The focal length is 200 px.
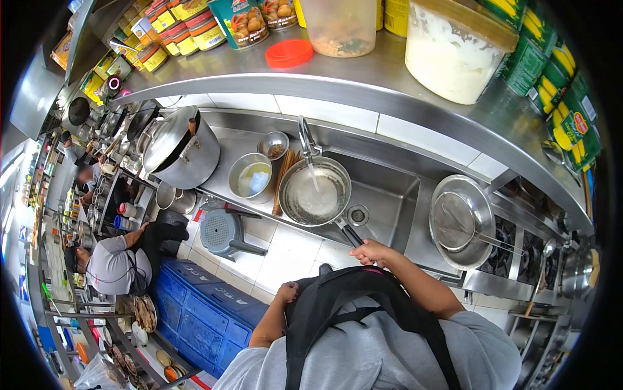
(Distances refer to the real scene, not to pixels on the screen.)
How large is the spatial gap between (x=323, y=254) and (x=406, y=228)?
0.758 meters

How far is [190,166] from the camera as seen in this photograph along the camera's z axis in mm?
759

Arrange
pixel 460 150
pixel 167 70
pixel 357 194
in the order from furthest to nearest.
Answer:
pixel 357 194 > pixel 460 150 > pixel 167 70

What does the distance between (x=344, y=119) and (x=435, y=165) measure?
404mm

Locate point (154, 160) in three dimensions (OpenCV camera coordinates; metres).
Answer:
(-0.601, -0.161, 0.623)

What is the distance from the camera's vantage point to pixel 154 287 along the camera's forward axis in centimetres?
106.2

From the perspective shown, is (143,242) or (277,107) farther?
(143,242)

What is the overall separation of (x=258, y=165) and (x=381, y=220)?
0.667 m

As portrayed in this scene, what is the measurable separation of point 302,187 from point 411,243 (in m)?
0.502

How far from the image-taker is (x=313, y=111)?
29.61 inches

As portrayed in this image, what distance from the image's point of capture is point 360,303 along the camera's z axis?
354 mm

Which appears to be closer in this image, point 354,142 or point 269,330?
point 269,330

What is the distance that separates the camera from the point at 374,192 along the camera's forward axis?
3.399ft

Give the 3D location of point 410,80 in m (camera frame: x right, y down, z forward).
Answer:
(0.123, -0.139, 0.177)

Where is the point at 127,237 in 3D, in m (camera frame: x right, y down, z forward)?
(-1.202, 0.254, 0.943)

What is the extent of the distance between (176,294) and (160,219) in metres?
1.116

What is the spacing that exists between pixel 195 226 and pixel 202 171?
3.815ft

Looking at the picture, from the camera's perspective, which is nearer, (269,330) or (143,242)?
(269,330)

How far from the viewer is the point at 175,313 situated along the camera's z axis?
1021 mm

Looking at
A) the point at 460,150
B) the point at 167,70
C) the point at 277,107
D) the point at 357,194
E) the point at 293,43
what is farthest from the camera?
the point at 357,194

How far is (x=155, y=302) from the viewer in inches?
40.09

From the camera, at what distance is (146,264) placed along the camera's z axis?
3.266 ft

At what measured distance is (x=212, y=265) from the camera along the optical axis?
1633 mm
